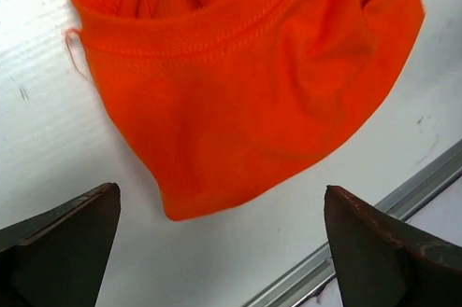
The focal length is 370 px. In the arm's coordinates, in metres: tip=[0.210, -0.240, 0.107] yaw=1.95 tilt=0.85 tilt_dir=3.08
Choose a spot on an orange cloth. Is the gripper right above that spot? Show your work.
Orange cloth: at (245, 45)
Spot straight below the gripper: (178, 168)
Gap right in the picture ≈ 0.029 m
Gap up in the picture ≈ 0.065 m
Picture right, in the arm's axes = (cos(yaw), sin(yaw)) = (cos(1.95), sin(1.95)) = (-0.370, 0.929)
Picture up, in the arm's axes = (-sin(yaw), cos(yaw)) = (-0.929, -0.370)
Move = gap right · picture right + gap up · picture up = 0.029 · (-0.370, 0.929) + 0.065 · (-0.929, -0.370) = (-0.071, 0.003) m
New position = tip + move = (0.210, -0.240) + (-0.071, 0.003) = (0.139, -0.237) m
Length of the move = √((-0.071)² + 0.003²) = 0.071 m
Lined up (within 0.02 m)? 0.071 ≥ 0.02, so no
